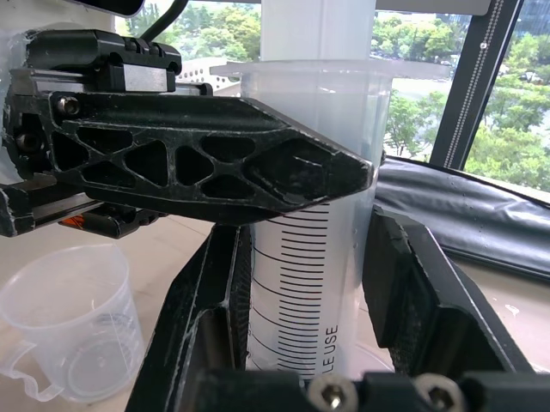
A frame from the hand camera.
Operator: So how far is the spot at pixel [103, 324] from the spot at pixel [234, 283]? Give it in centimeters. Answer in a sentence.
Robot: I get 19.5 centimeters.
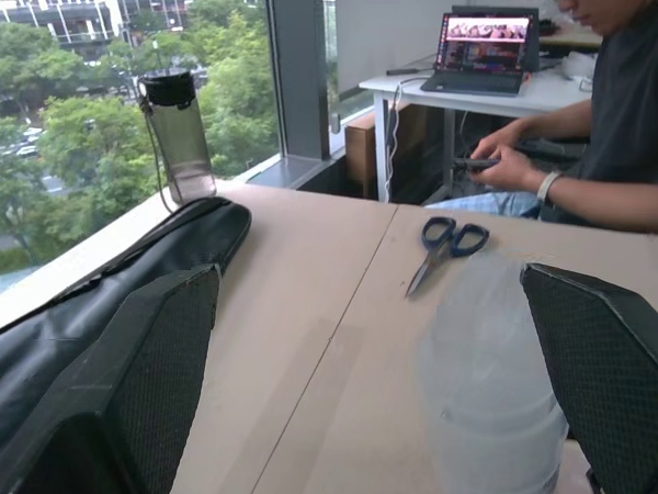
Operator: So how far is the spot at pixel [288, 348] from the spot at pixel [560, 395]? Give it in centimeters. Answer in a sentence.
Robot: I get 30.0 centimeters.
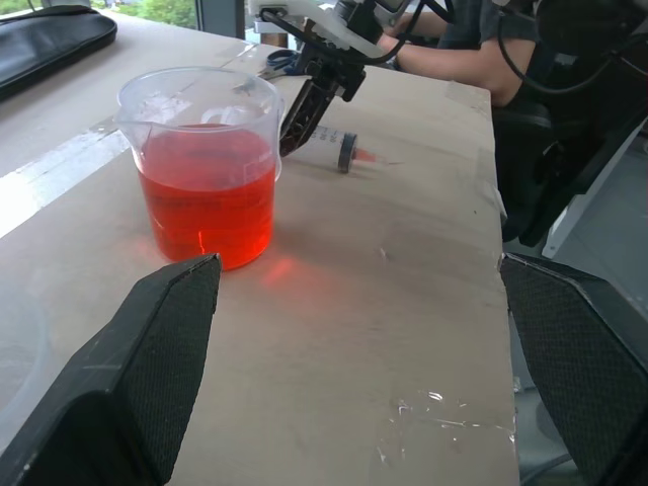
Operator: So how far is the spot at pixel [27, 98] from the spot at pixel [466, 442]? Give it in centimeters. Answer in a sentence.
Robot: I get 47.9 centimeters.
